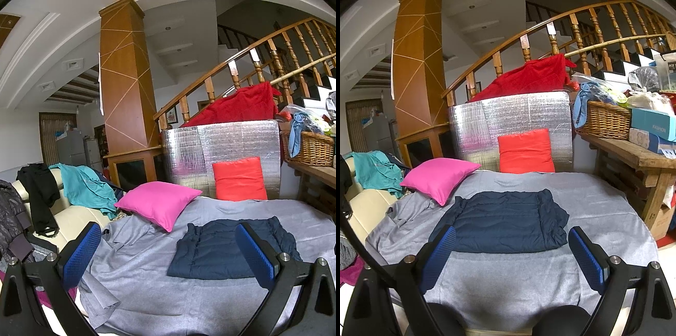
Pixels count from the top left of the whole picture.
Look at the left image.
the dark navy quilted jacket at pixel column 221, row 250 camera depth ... 47.5 cm
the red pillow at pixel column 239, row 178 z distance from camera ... 111.6 cm
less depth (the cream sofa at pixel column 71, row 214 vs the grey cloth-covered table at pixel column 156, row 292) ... the grey cloth-covered table
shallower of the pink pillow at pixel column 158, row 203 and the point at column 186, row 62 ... the pink pillow at pixel column 158, row 203
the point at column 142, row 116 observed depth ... 116.7 cm
